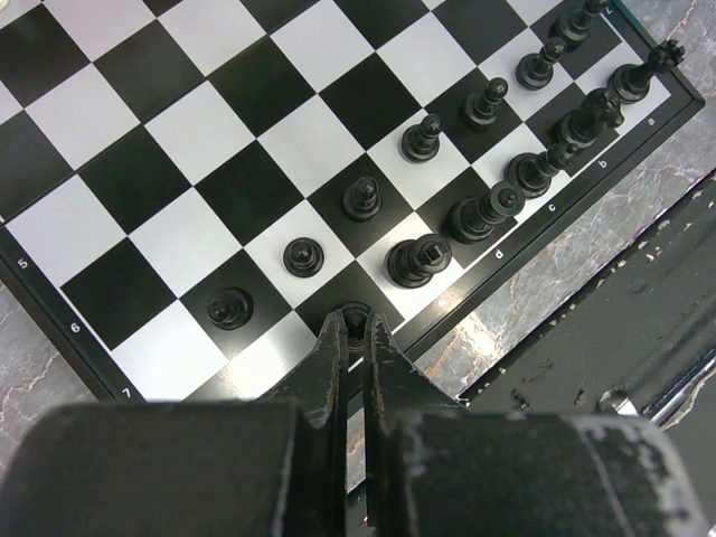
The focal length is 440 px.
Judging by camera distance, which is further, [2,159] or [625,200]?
[625,200]

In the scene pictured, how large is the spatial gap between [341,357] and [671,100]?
0.643ft

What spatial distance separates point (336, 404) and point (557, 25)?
0.195 metres

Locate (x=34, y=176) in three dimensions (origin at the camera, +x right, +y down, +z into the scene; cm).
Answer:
(-12.8, -3.6, 16.7)

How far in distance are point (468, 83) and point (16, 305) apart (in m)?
0.210

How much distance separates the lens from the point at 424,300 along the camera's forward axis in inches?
6.95

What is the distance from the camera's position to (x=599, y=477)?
3.0cm

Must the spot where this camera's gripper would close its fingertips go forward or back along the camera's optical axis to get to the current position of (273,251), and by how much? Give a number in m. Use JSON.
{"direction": "forward", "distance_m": 0.024}

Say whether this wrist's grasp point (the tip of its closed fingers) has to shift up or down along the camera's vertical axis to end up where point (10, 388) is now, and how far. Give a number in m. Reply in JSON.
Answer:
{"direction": "down", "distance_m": 0.028}

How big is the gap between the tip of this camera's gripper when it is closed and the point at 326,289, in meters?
0.030

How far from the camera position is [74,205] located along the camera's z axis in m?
0.168

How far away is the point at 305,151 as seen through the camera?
17.8 cm

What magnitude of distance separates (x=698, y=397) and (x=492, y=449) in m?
0.223

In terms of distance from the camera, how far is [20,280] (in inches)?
6.47

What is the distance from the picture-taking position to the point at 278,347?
170 millimetres

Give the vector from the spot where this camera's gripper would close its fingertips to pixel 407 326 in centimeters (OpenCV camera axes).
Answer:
(1.9, 0.3, 2.6)

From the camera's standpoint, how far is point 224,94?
0.177 m

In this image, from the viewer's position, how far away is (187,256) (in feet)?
0.557

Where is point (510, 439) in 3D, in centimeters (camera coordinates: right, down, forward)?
(1.1, 1.3, 3.2)

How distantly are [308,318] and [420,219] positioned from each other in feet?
0.197

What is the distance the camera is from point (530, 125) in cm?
18.8

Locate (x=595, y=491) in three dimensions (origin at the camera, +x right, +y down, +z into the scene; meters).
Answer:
(0.016, 0.015, 0.030)

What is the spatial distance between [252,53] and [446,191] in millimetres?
98

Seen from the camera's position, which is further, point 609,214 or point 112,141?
point 609,214

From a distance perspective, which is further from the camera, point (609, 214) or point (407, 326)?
point (609, 214)
